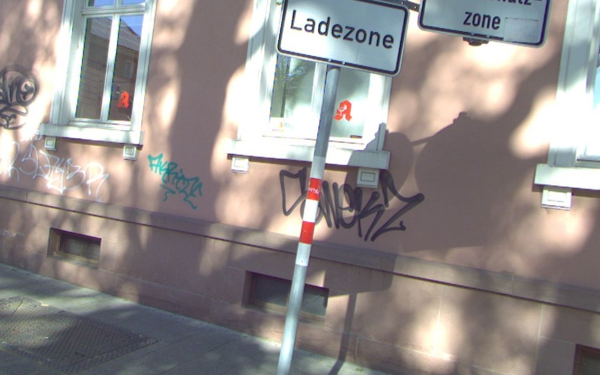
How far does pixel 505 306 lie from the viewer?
4.07 m

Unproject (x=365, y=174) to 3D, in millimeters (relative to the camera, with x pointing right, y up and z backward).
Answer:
(525, 97, -4567)

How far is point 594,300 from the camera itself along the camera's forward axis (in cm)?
388

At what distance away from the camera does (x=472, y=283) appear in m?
4.14

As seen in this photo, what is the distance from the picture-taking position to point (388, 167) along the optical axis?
4.47 m

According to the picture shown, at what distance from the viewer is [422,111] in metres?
4.48

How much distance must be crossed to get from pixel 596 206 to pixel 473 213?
75 centimetres

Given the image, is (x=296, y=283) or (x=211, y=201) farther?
(x=211, y=201)

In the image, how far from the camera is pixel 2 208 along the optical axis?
19.8ft

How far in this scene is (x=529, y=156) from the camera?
418 cm

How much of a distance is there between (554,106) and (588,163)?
47 cm

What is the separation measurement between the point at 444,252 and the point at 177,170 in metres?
2.54

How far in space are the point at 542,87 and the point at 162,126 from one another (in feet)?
10.8

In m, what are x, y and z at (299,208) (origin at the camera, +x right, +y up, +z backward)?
(-0.02, -0.18, -4.75)

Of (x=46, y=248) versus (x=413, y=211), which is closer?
(x=413, y=211)

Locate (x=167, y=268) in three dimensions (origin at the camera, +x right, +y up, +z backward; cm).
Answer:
(-129, -76, -511)

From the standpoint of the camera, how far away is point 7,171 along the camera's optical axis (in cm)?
612

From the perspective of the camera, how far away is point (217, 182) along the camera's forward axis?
16.6 feet

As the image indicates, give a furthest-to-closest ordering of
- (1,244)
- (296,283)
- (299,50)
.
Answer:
(1,244) > (296,283) > (299,50)

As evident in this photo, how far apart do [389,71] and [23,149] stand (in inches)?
200

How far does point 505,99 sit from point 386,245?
135 centimetres

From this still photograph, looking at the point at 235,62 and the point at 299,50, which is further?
the point at 235,62

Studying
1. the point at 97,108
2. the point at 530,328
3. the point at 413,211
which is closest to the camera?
the point at 530,328
